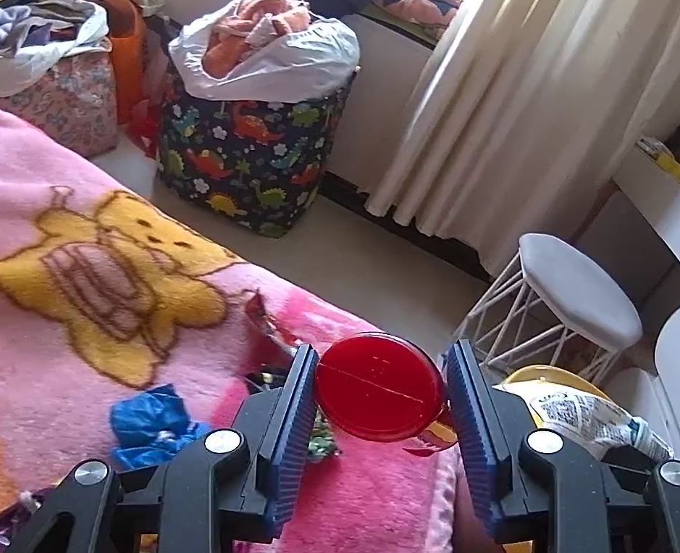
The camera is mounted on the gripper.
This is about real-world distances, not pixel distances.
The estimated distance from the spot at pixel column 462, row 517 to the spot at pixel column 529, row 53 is 120.3 cm.
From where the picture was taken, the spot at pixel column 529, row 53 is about 106.5 cm away.
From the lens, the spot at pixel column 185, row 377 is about 29.2 cm away.
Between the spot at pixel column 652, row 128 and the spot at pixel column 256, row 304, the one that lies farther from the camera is the spot at pixel column 652, row 128.
